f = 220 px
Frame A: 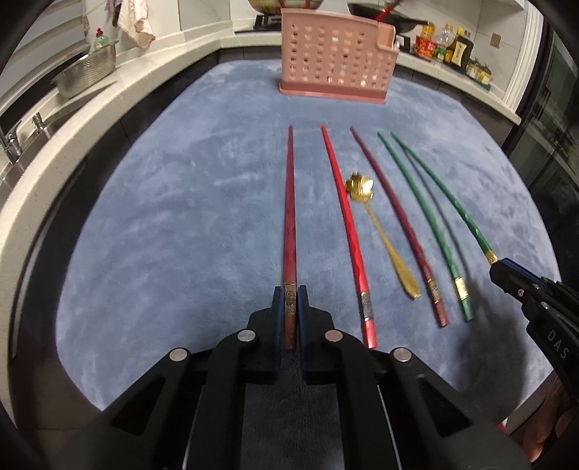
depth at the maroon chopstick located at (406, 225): 17.7 centimetres
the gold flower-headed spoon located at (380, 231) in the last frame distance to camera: 17.6 centimetres
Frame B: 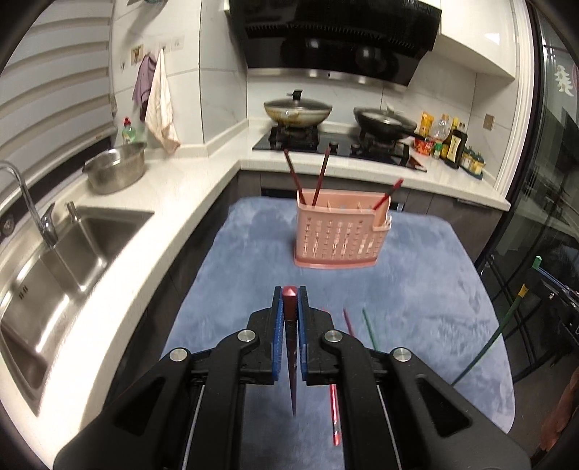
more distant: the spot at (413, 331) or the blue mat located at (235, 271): the blue mat located at (235, 271)
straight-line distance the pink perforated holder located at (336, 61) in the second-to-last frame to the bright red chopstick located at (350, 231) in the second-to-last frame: 27.0 centimetres
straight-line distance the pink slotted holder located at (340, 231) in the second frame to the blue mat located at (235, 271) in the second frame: 22.6 centimetres
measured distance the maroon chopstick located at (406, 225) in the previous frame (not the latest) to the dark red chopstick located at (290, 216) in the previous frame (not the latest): 10.3 centimetres
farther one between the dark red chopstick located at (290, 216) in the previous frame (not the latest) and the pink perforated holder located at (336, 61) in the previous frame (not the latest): the pink perforated holder
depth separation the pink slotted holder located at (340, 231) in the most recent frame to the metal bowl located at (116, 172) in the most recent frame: 14.1 centimetres
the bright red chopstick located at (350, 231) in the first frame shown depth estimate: 17.2 centimetres
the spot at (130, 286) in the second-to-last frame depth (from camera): 14.2 centimetres
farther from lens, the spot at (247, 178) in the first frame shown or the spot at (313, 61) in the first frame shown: the spot at (313, 61) in the first frame shown
